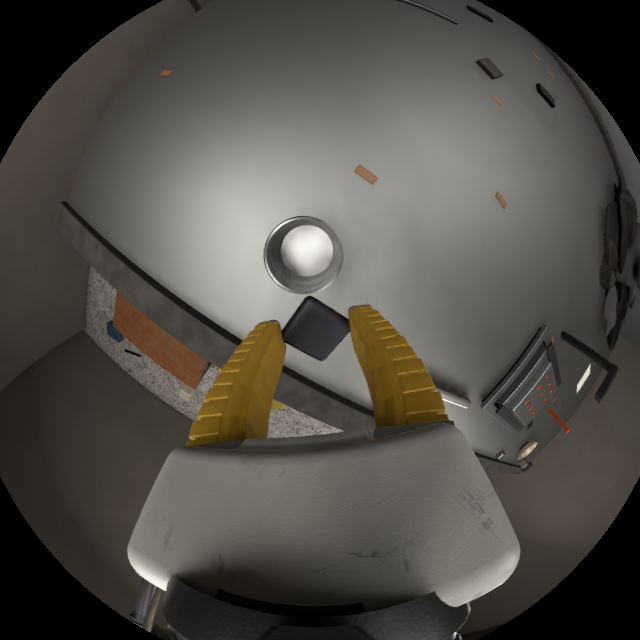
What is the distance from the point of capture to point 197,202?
0.281m

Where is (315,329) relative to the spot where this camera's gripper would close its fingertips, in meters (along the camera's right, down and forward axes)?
(0.000, -0.002, -0.006)

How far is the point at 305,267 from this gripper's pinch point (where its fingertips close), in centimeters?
18.0

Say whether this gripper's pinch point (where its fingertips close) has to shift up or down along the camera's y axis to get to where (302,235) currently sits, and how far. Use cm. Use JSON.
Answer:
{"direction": "up", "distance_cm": 13.6}

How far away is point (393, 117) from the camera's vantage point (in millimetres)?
228

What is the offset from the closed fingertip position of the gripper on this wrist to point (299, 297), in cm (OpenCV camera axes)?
(-3.0, -4.6, 17.9)

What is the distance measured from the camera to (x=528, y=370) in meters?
0.387

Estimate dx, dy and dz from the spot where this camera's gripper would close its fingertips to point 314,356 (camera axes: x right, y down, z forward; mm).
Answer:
(-1, 21, 6)

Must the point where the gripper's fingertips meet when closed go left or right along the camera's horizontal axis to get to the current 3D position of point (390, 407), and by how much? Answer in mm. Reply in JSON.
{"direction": "right", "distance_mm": 27}

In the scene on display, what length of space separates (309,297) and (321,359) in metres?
0.055

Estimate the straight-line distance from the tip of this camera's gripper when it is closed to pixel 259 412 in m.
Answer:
0.087

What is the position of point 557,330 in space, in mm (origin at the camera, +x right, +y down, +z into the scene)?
(769, 34, 384)

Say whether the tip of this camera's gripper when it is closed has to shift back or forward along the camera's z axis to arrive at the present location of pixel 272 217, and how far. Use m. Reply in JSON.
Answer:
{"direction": "forward", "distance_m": 0.130}

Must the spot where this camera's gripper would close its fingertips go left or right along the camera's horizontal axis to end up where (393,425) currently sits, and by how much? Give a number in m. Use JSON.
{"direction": "right", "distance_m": 0.026}

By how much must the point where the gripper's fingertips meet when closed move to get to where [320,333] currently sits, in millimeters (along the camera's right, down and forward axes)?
(4, 1, -4)

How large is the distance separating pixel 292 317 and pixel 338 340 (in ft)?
0.133

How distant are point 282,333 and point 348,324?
51 millimetres

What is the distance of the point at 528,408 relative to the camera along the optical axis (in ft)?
1.320

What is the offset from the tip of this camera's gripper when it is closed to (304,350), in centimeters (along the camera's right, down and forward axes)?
(-0.9, 1.5, 0.3)

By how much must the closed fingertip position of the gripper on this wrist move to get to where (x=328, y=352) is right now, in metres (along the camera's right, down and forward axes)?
(0.010, 0.017, 0.005)
